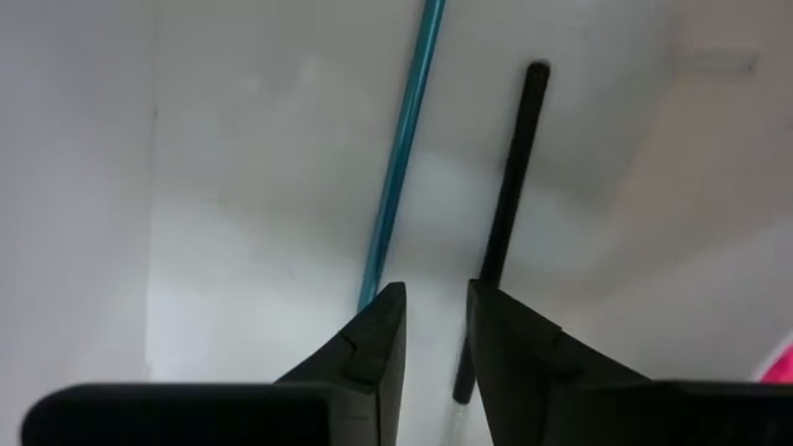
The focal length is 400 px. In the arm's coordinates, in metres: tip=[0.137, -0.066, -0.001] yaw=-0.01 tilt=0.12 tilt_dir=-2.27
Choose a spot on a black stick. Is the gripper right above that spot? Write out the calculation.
Black stick: at (538, 73)
Going straight down, the gripper lands at: (436, 267)
Error right in the image ≈ 0.023 m
Error up in the image ≈ 0.056 m
Image right, in the arm's axes = (cos(yaw), sin(yaw)) = (cos(-0.01), sin(-0.01)) = (1.000, -0.010)
Image up, in the arm's axes = (-sin(yaw), cos(yaw)) = (0.010, 1.000)
Move = error right * image right + error up * image up = 0.023 * (1.000, -0.010) + 0.056 * (0.010, 1.000) = (0.024, 0.056) m
Target = tip + move = (0.137, -0.066) + (0.024, 0.056) = (0.161, -0.010) m
Length of the move = sqrt(0.024^2 + 0.056^2) = 0.061 m
Lined up (within 0.02 m)? 0.061 >= 0.02, so no
